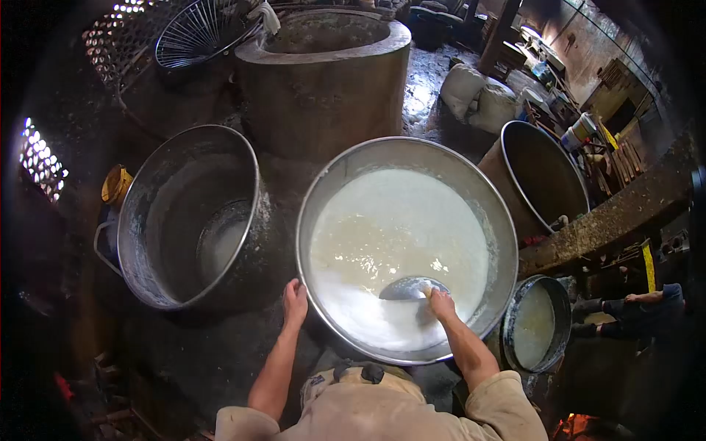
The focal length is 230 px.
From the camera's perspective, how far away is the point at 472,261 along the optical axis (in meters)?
0.838

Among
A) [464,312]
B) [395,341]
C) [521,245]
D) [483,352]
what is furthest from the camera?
[521,245]

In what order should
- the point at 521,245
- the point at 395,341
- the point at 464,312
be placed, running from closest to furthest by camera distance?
the point at 395,341 < the point at 464,312 < the point at 521,245

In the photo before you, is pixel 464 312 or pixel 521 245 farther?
pixel 521 245

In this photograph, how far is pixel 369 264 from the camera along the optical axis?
833 millimetres

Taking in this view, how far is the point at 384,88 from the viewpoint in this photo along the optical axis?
3.977 feet

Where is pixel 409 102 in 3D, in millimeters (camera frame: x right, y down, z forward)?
(492, -1211, 2012)

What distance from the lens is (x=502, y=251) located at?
75.1cm

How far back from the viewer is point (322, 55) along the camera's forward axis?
834 mm

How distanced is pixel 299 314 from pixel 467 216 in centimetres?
77.8

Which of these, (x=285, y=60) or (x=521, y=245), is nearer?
(x=285, y=60)

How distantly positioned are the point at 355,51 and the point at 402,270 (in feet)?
3.398

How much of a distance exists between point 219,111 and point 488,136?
9.471ft

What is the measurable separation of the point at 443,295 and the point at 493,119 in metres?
1.869

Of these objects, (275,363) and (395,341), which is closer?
(275,363)

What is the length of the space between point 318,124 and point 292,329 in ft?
3.546

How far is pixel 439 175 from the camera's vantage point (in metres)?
0.935

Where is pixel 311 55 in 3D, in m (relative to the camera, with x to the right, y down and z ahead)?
(-0.239, -0.799, 0.848)

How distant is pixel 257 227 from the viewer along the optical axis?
72.5 centimetres

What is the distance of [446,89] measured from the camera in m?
2.003

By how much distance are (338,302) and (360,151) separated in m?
0.561

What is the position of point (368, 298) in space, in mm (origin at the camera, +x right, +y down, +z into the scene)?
(28, 271, 790)

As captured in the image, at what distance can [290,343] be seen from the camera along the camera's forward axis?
419mm
